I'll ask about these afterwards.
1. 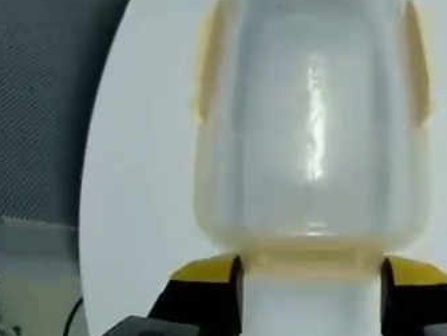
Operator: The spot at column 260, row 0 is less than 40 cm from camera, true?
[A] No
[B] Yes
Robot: B
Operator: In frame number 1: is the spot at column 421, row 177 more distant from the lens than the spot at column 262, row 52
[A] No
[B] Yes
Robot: A
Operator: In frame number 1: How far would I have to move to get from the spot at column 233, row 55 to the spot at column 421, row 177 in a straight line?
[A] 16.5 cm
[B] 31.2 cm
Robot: A
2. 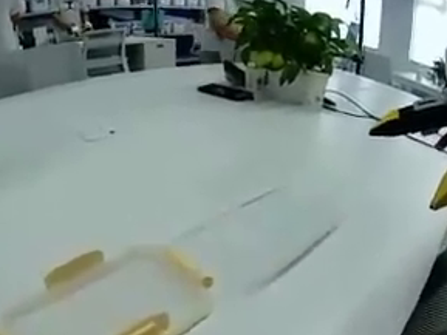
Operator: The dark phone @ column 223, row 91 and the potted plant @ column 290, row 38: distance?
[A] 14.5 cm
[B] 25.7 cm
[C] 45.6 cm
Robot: B
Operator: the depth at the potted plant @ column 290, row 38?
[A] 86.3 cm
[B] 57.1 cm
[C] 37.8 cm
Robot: A
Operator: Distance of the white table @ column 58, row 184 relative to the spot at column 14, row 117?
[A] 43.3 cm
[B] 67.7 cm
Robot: A
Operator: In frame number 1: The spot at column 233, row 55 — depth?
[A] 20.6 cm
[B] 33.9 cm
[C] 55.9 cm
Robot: A
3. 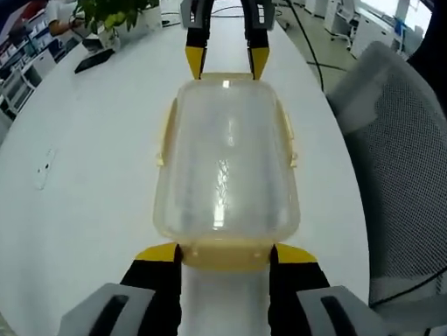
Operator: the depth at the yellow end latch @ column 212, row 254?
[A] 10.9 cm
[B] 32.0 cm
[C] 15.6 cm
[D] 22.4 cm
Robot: A
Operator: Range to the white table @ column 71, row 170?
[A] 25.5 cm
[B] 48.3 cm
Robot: A
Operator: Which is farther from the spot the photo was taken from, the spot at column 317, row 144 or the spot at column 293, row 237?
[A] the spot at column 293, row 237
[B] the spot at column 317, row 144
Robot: B
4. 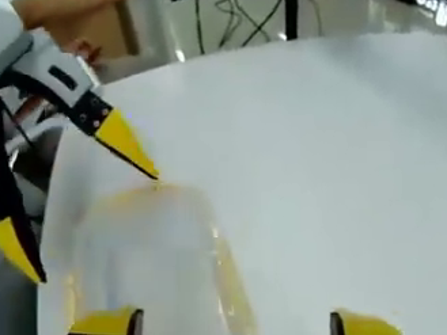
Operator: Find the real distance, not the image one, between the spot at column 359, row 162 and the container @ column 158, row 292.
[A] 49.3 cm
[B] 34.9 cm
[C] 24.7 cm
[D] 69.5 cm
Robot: C
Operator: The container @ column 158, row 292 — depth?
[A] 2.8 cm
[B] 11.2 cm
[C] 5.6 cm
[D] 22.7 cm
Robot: D
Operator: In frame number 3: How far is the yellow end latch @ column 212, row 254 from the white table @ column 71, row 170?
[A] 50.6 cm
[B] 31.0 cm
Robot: B
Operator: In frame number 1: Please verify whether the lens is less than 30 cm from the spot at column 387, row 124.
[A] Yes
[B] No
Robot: A
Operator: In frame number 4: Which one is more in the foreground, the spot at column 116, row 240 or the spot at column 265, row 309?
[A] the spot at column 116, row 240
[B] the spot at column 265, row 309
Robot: B
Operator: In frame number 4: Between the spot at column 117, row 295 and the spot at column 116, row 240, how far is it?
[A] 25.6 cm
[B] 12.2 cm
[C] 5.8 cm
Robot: C
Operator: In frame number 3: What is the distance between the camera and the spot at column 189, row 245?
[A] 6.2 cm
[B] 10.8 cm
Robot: B
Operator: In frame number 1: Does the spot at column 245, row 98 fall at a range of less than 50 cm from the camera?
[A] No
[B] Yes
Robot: B
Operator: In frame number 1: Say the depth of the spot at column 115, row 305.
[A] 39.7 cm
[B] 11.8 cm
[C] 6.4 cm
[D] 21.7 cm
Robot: D
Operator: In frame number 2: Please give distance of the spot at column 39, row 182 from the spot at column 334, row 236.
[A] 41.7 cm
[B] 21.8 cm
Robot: A
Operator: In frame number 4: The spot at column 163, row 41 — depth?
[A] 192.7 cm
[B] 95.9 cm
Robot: A
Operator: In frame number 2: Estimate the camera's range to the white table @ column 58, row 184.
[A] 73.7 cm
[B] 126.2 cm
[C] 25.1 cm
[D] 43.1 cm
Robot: D
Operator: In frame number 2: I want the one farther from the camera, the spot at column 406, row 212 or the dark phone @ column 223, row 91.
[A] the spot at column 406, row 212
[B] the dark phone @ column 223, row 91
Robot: B
